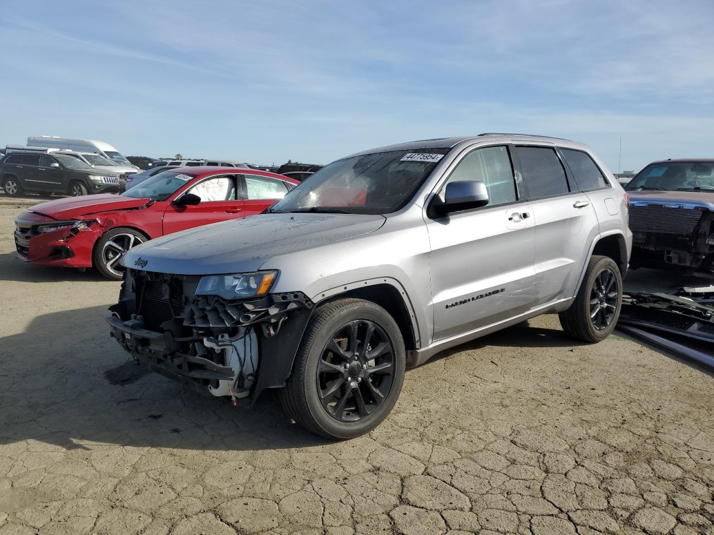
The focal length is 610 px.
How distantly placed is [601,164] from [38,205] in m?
7.32

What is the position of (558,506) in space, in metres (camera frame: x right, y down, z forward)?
(0.96, 1.14, 2.88)

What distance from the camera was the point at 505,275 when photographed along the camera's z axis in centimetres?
442

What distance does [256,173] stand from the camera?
9.18 metres

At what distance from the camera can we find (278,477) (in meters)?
3.15

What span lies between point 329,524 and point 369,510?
217 millimetres

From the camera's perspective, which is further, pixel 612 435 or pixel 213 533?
pixel 612 435

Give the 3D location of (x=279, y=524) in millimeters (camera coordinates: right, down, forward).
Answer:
(-350, 1167, 2744)

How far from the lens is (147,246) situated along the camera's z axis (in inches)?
158

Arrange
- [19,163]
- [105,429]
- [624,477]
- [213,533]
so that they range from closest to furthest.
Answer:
[213,533] → [624,477] → [105,429] → [19,163]

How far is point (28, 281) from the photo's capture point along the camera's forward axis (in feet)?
26.0

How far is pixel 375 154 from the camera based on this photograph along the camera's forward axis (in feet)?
16.0

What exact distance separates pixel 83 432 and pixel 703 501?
3410 millimetres

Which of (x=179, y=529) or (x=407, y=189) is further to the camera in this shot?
(x=407, y=189)

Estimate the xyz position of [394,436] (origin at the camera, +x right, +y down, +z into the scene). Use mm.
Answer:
(224, 1018, 3652)

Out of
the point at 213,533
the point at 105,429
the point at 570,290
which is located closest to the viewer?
the point at 213,533

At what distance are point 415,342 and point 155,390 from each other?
192 centimetres

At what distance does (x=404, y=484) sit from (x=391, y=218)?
1609 millimetres

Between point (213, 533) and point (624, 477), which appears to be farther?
point (624, 477)

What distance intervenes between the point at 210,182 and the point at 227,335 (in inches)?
230

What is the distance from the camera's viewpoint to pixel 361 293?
3738 mm

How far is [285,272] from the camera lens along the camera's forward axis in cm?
327

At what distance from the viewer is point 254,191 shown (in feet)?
29.7
